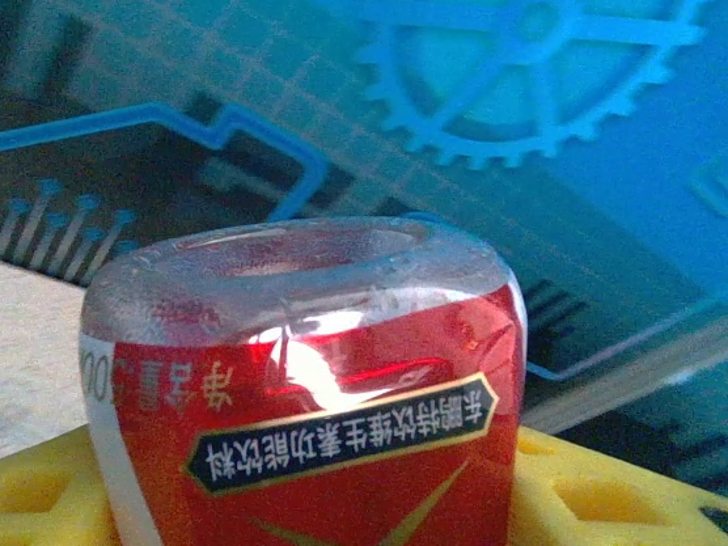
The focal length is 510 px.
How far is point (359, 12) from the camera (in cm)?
38.5
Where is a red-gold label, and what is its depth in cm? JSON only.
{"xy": [348, 451], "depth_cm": 5.2}
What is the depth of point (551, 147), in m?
0.493
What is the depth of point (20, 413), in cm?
41.7
